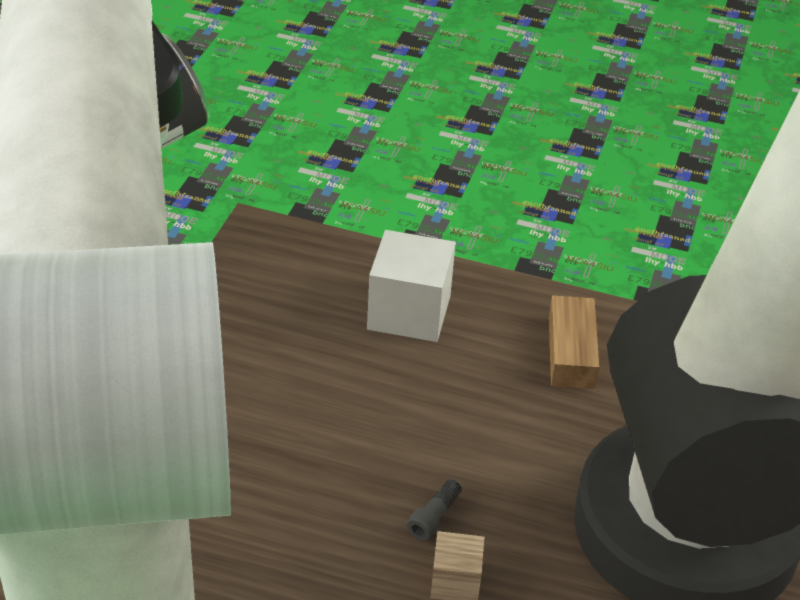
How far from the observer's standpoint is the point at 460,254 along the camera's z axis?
2493 millimetres

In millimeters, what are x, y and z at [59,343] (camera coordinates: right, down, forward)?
(-104, 13, 446)

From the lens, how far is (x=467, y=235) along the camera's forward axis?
2.532 meters

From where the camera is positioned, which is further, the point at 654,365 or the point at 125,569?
the point at 654,365

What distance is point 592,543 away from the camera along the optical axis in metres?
0.895

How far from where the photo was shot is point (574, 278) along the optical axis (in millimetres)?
2461

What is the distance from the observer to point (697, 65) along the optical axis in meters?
2.974

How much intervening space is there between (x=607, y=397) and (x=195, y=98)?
0.355m

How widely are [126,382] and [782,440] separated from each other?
455mm

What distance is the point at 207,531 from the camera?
91.4 cm

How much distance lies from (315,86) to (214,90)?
0.195 meters

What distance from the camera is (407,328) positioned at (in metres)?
1.049

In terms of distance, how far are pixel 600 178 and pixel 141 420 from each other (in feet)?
7.497

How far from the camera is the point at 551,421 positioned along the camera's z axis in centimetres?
99.9

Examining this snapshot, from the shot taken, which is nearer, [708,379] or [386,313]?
[708,379]

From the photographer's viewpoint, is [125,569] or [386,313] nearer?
[125,569]

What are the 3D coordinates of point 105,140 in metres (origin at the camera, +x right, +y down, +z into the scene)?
(-0.112, -0.061, 0.557)

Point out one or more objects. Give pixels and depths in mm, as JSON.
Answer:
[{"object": "cube", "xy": [410, 285], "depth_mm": 1022}]
